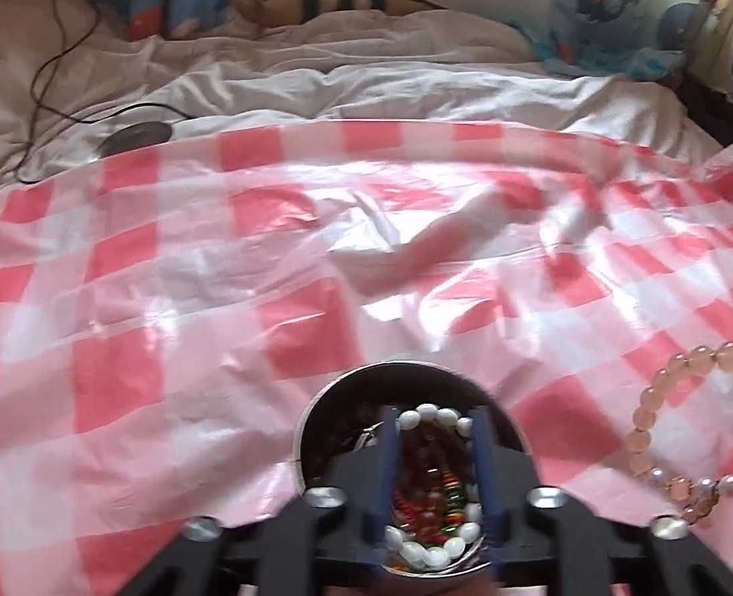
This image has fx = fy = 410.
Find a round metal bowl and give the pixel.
<326, 409>
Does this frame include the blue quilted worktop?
nope
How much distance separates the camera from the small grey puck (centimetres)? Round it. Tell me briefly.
Roughly 36 centimetres.
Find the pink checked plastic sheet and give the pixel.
<233, 282>
